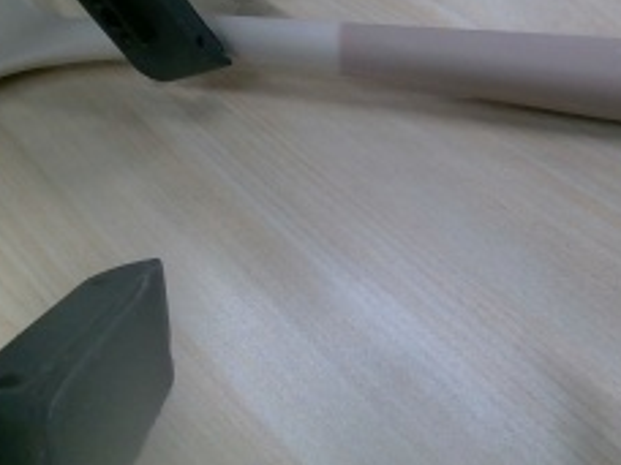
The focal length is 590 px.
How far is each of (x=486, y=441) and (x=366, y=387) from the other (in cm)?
2.7

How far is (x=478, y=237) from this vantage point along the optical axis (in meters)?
0.14

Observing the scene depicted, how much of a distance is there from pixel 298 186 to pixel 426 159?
34mm

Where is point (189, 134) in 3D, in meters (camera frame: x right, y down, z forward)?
(-0.034, -0.028, 0.172)

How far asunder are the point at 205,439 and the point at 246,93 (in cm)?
9.9

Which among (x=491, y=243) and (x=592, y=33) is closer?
(x=491, y=243)

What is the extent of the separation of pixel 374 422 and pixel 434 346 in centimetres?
2.1

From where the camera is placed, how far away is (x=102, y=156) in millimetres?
172

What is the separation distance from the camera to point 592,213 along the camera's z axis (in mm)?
138

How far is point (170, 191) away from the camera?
0.529 ft

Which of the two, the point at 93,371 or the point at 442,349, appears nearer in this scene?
the point at 93,371

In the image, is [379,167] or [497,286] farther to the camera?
[379,167]

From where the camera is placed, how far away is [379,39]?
158 millimetres

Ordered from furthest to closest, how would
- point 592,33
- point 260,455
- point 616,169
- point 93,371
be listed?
point 592,33 > point 616,169 > point 260,455 > point 93,371

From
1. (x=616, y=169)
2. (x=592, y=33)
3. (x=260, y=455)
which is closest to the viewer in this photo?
(x=260, y=455)

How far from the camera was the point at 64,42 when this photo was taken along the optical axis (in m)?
0.19

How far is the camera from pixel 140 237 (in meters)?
0.15

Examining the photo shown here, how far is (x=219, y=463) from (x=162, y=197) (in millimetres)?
72

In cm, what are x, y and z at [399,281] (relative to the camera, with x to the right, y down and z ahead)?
(2.1, 1.1, 13.6)

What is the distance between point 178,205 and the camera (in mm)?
158

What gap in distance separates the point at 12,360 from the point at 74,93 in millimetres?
137

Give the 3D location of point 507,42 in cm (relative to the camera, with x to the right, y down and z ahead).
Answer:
(5.2, -5.0, 15.2)

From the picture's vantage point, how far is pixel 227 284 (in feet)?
0.47
